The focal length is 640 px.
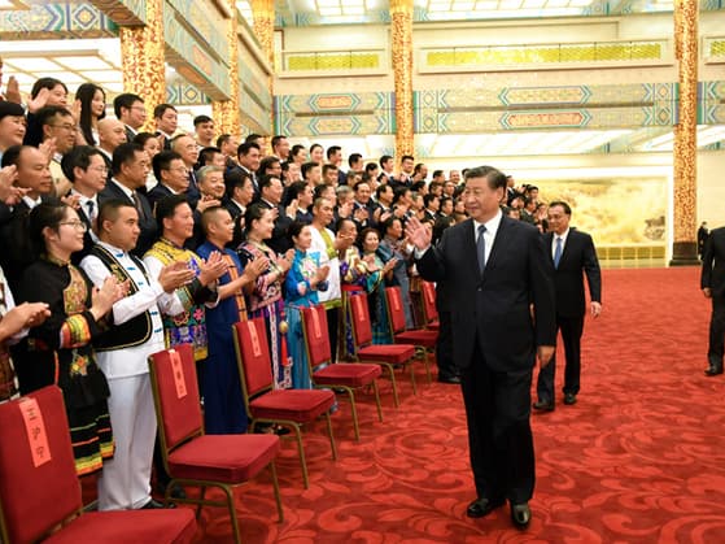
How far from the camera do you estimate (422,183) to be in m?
8.04

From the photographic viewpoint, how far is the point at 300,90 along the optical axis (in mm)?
14499

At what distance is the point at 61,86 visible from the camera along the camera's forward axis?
11.4 ft

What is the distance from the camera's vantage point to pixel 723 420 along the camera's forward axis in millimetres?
3811

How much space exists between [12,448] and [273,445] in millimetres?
1032

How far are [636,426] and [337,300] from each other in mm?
2109

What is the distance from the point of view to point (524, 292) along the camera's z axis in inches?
101

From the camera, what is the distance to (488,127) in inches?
564

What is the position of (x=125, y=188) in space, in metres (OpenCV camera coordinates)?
(-1.10, -0.39, 3.01)

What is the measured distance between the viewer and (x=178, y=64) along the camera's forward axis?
8.22 meters

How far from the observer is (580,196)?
1755 centimetres

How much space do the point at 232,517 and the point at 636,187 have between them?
17549mm

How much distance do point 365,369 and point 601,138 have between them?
14318mm

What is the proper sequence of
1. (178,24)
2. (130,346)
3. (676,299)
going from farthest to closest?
(676,299), (178,24), (130,346)

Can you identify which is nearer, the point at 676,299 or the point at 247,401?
the point at 247,401

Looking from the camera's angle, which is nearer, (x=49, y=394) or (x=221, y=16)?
(x=49, y=394)

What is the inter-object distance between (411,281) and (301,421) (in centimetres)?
307

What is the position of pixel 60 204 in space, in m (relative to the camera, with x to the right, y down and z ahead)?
(-1.06, -0.24, 2.27)

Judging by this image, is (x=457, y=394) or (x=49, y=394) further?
(x=457, y=394)

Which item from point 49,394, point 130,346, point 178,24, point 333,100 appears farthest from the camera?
point 333,100

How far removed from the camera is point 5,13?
22.4 ft

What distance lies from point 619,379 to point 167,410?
12.2 feet

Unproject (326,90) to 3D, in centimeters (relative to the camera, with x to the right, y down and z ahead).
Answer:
(-82, -411, 1453)
